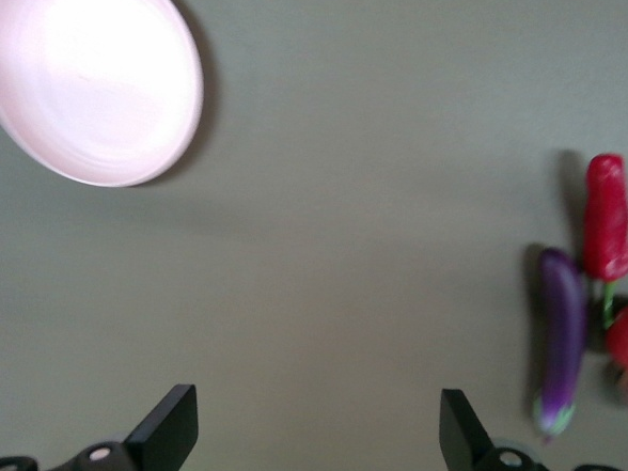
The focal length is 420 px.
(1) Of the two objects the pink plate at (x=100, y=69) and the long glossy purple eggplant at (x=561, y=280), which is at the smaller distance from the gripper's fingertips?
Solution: The long glossy purple eggplant.
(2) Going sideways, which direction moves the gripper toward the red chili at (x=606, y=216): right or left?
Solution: Right.
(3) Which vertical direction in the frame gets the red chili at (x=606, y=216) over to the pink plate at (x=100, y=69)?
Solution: Up.
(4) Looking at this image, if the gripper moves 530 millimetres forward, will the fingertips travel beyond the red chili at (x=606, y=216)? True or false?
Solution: True.
